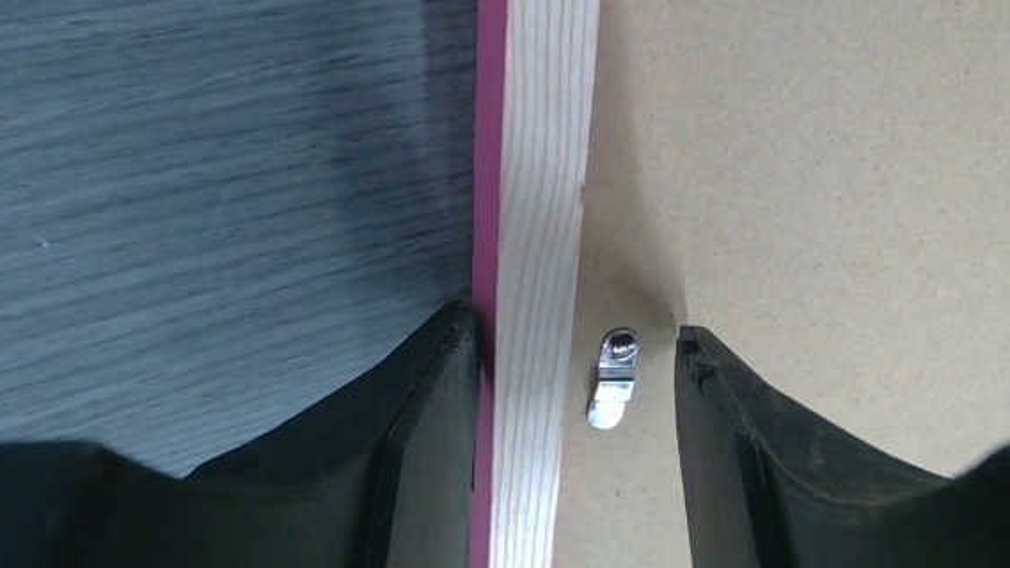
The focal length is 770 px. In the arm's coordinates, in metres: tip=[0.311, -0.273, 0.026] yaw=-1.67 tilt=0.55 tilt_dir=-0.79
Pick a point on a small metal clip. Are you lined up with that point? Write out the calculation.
Small metal clip: at (623, 347)
Spot straight below the gripper: (583, 336)
Offset right in the picture: about 0.011 m
Offset up in the picture: about -0.008 m
Picture right, in the arm's axes = (cos(yaw), sin(yaw)) = (cos(-1.67), sin(-1.67)) = (-0.099, -0.995)
Picture up, in the arm's axes = (-sin(yaw), cos(yaw)) = (0.995, -0.099)
Move = offset right * picture right + offset up * picture up = 0.011 * (-0.099, -0.995) + (-0.008) * (0.995, -0.099) = (-0.009, -0.010) m
Target = tip + move = (0.311, -0.273) + (-0.009, -0.010) = (0.302, -0.283) m
Distance to move = sqrt((-0.009)^2 + (-0.010)^2) = 0.013 m
Lined up (within 0.02 m)? 0.013 < 0.02, so yes
